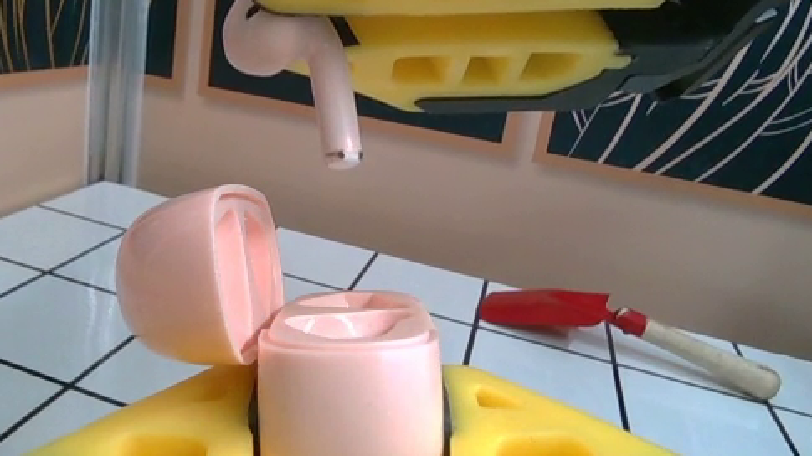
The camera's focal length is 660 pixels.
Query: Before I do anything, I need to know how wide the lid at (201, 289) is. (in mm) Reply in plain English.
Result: Roughly 22 millimetres.
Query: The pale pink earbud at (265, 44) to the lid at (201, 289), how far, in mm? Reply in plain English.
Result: About 41 millimetres apart.
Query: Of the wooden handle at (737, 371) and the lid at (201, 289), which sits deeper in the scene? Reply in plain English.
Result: My answer is the wooden handle.
